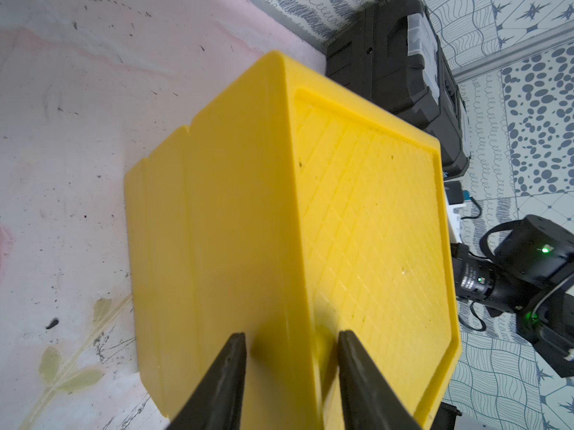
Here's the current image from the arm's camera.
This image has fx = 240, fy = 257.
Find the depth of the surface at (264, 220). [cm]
About 8.9 cm from the camera.
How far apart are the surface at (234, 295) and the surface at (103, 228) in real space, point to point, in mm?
It's about 183 mm.
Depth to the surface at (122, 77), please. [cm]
The depth is 23.7 cm.
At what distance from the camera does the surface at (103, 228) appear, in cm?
About 22.0 cm from the camera.
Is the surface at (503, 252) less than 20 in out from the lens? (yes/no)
Yes
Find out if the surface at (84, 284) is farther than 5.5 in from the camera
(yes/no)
Yes
